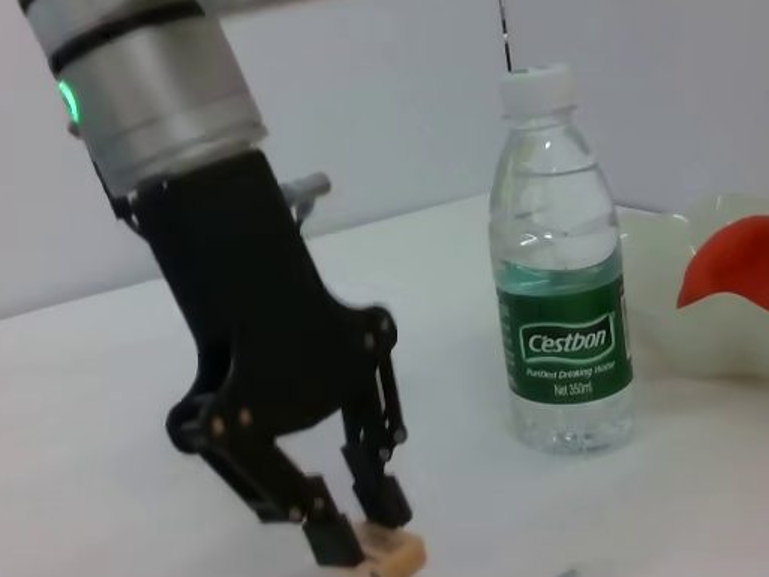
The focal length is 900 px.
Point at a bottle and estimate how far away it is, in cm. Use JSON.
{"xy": [555, 236], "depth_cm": 39.6}
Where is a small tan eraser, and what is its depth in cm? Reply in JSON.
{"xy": [394, 553], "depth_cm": 31.8}
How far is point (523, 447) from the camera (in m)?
0.441
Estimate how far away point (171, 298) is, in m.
0.797
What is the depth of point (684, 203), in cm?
80.2
